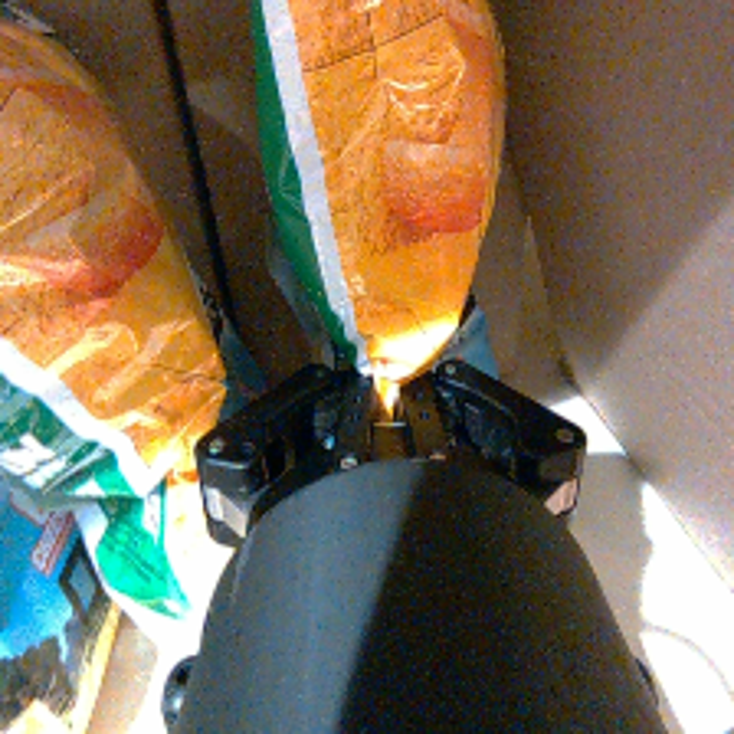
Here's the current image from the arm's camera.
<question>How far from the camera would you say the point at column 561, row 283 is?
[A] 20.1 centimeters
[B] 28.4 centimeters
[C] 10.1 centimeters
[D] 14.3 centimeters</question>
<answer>[B] 28.4 centimeters</answer>
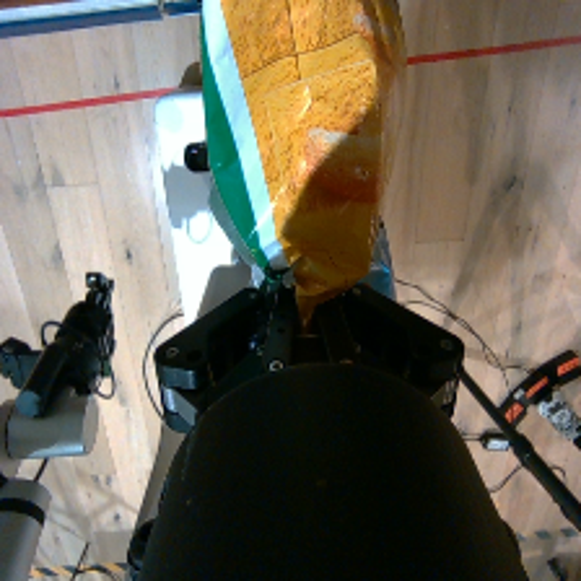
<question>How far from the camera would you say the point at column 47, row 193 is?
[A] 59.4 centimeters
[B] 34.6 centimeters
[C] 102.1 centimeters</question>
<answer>[C] 102.1 centimeters</answer>
